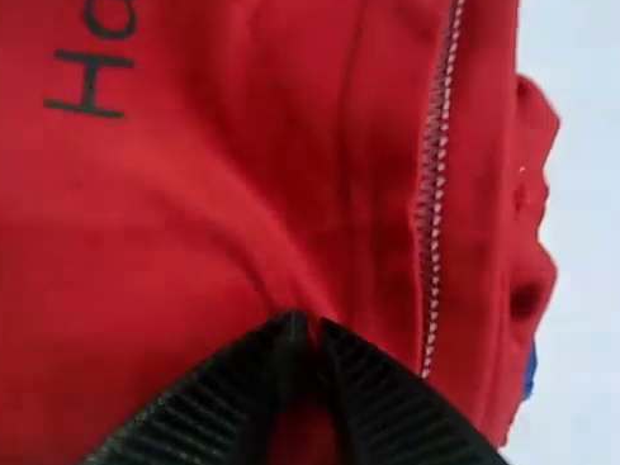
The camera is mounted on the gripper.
Q1. Using depth, how far is pixel column 238, row 261 from the red shirt near column 213, row 200?
A1. That's roughly 17 mm.

Q2. whats closer to the camera pixel column 290, row 330 or pixel column 559, row 38
A2. Pretty sure it's pixel column 290, row 330.

Q3. what is distance of the red shirt near column 213, row 200 to the camera
A3. About 147 mm.

